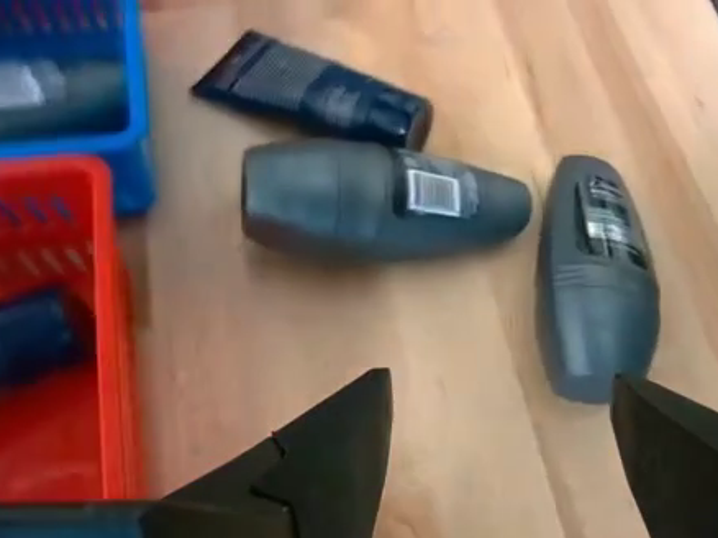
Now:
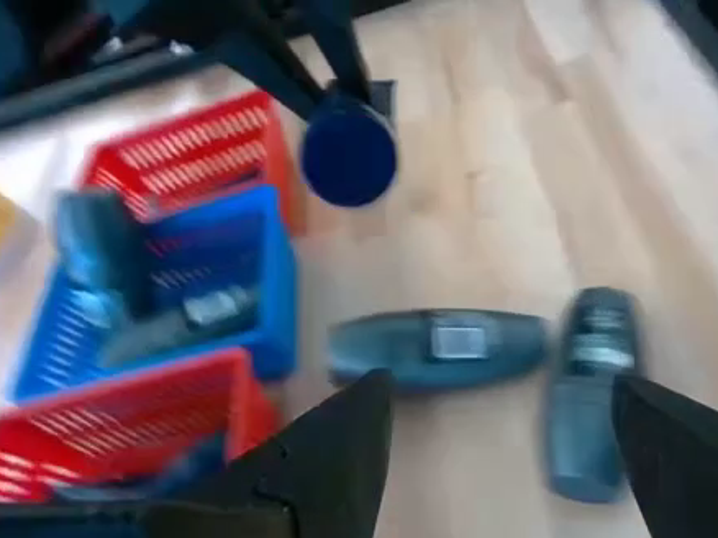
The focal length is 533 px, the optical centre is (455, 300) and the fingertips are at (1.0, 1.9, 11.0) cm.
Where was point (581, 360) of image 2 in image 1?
[595, 236]
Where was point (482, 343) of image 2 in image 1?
[458, 199]
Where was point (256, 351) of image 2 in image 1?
[116, 167]
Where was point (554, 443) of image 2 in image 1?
[563, 335]
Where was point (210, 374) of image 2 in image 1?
[34, 191]
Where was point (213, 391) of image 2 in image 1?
[44, 216]
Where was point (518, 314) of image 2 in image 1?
[491, 171]
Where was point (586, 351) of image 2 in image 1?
[598, 227]
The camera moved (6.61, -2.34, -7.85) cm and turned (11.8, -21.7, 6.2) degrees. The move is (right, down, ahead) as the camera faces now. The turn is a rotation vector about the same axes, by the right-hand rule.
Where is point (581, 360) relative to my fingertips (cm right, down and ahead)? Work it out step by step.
Match in image 1: (595, 236)
Lens distortion: small
Without the rotation = (595, 236) rotated by (-11.8, 21.7, -6.2) degrees = (843, 316)
Disparity in x = 843 - 581 = 262 px
Pixels from centre = 843 - 455 = 388 px
Depth = (focal length * move right - pixels from centre * move ahead) / disparity = (533 * 6.61 - 388 * (-7.85)) / 262 = (3523.13 - (-3045.8)) / 262 = 6568.93 / 262 = 25.1 cm
Right of the camera = (x - centre x) * depth / focal length = (581 - 455) * 25.1 / 533 = 5.9 cm
Down from the camera = (y - centre y) * depth / focal length = (360 - 300) * 25.1 / 533 = 2.8 cm
Offset = (right, down, depth) - fingertips = (5.9, 2.8, 25.1) - (1.0, 1.9, 11.0) = (4.9, 0.9, 14.1) cm
Between the fingers? no
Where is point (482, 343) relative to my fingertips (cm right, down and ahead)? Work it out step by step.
Match in image 1: (458, 199)
Lens distortion: small
Without the rotation = (458, 199) rotated by (-11.8, 21.7, -6.2) degrees = (663, 297)
Disparity in x = 663 - 482 = 181 px
Pixels from centre = 663 - 455 = 208 px
Depth = (focal length * move right - pixels from centre * move ahead) / disparity = (533 * 6.61 - 208 * (-7.85)) / 181 = (3523.13 - (-1632.8)) / 181 = 5155.93 / 181 = 28.5 cm
Right of the camera = (x - centre x) * depth / focal length = (482 - 455) * 28.5 / 533 = 1.4 cm
Down from the camera = (y - centre y) * depth / focal length = (343 - 300) * 28.5 / 533 = 2.3 cm
Offset = (right, down, depth) - fingertips = (1.4, 2.3, 28.5) - (1.0, 1.9, 11.0) = (0.4, 0.4, 17.5) cm
Between the fingers? no
